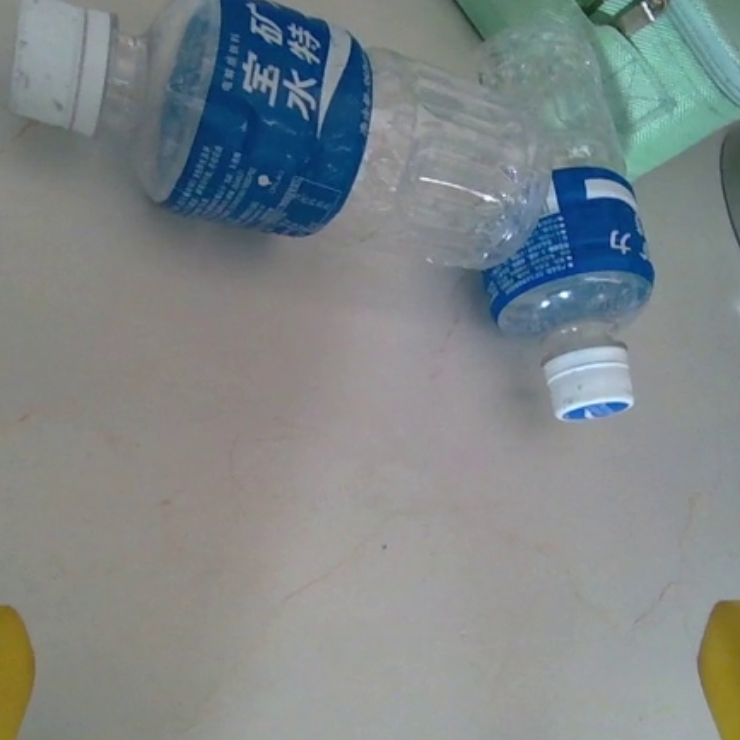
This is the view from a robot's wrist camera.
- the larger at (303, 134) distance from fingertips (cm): 13.4
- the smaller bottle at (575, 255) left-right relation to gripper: right
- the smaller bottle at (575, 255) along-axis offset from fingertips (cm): 16.9
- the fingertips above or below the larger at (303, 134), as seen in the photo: below
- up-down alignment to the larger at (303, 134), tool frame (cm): 5.6 up
